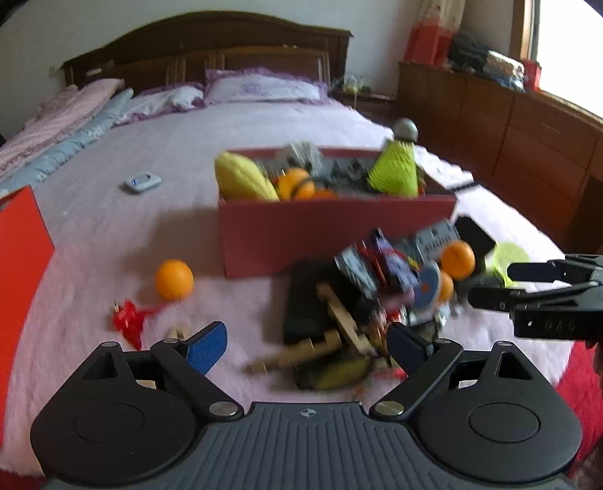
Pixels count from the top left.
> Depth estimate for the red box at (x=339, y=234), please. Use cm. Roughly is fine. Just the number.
29
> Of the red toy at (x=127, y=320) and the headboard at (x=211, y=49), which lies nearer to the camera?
red toy
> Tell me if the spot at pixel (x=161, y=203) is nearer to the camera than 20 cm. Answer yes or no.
No.
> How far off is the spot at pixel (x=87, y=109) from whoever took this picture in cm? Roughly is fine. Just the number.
89
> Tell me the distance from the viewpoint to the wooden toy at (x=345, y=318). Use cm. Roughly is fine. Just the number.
23
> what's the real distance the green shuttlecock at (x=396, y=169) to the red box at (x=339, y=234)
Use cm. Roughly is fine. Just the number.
10
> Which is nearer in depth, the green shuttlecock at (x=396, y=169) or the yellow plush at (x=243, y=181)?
yellow plush
